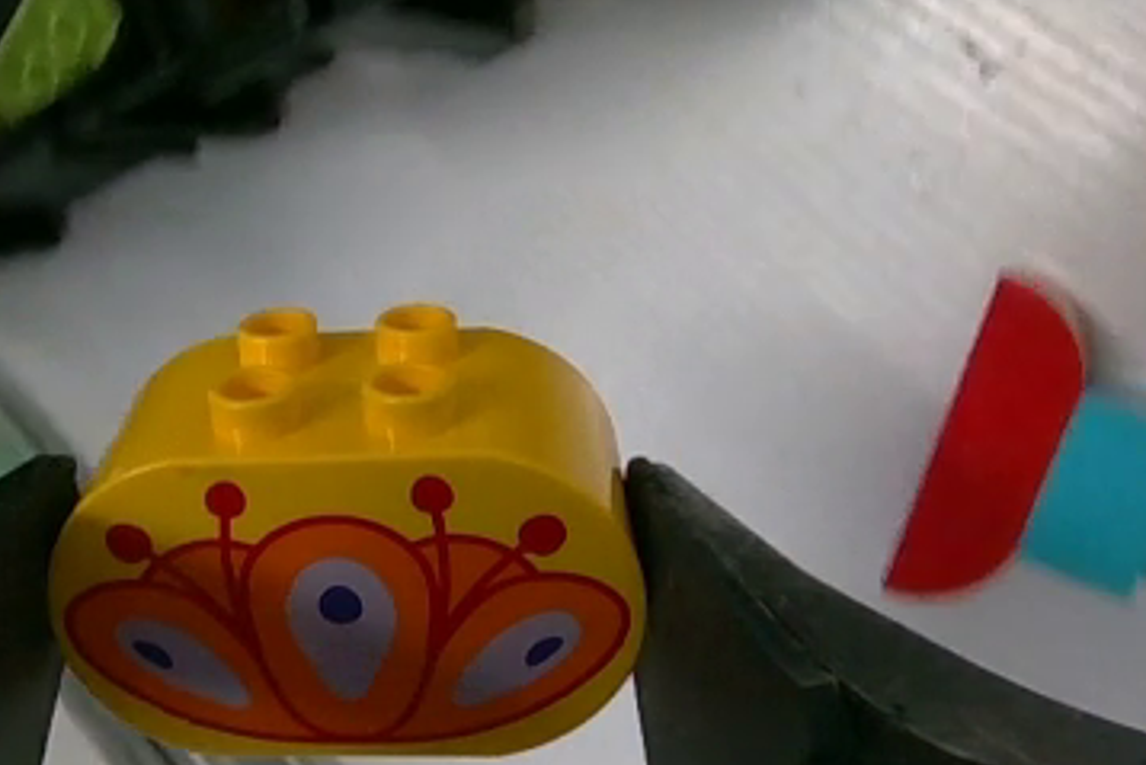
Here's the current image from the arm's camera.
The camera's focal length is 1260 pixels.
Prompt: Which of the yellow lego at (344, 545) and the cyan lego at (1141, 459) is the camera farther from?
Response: cyan lego

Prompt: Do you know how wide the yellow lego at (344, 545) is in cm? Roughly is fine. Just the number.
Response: 6

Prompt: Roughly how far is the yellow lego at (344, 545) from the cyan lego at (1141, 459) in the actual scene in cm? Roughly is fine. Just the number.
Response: 16

